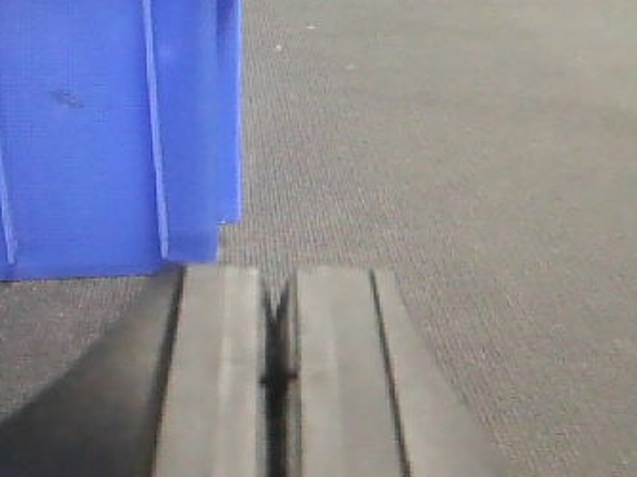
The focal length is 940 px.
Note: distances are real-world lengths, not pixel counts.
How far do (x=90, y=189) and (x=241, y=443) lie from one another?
0.32 m

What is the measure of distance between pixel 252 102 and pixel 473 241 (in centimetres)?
23.6

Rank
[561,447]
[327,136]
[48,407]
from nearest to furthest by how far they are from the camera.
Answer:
[48,407], [561,447], [327,136]

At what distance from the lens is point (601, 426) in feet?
1.15

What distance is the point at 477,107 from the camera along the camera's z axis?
0.66 metres

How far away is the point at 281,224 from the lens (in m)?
0.48

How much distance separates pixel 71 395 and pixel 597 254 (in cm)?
40.6

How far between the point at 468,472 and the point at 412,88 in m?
0.62

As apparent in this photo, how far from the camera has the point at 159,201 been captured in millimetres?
402

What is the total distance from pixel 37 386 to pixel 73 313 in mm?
46

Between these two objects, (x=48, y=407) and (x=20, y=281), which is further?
(x=20, y=281)

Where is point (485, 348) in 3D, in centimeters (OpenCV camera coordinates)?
(6.6, 4.3, 38.9)

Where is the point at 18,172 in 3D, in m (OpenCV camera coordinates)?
(-0.125, -0.027, 0.386)

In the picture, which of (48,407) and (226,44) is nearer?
(48,407)

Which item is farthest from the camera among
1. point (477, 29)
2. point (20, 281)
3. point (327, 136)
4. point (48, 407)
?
point (477, 29)

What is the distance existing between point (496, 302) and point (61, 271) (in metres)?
0.19

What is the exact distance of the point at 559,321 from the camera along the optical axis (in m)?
0.41

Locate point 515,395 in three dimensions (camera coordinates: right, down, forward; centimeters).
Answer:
(7.2, 5.7, 36.3)

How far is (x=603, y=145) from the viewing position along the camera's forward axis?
60.1 cm

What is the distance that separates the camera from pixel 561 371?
37.8 centimetres

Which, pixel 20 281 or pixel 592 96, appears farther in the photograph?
pixel 592 96

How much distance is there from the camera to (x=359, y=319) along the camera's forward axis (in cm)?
10.9

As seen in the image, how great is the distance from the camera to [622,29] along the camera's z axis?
87.2cm
